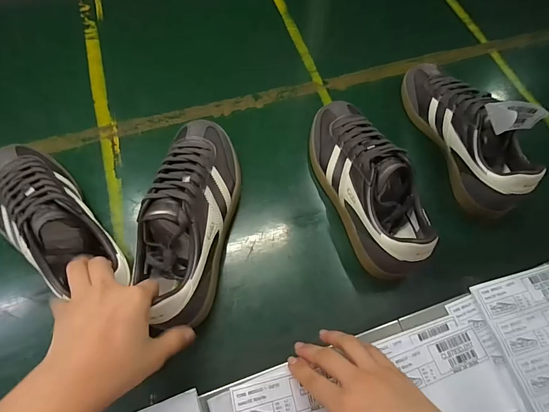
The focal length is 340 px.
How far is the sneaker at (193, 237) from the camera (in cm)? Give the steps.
Opposite edges: (211, 121), (159, 329)
True span across the view ≈ 25.2 cm
Span in the image = √((211 − 159)² + (329 − 121)²) = 214 px
Distance from the camera = focal length × true span ÷ span in the image = 340 × 25.2 ÷ 214 = 40.0 cm
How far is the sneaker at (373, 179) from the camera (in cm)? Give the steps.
Opposite edges: (329, 103), (416, 271)
True span across the view ≈ 24.7 cm
Span in the image = √((416 − 329)² + (271 − 103)²) = 189 px
Distance from the camera = focal length × true span ÷ span in the image = 340 × 24.7 ÷ 189 = 44.4 cm
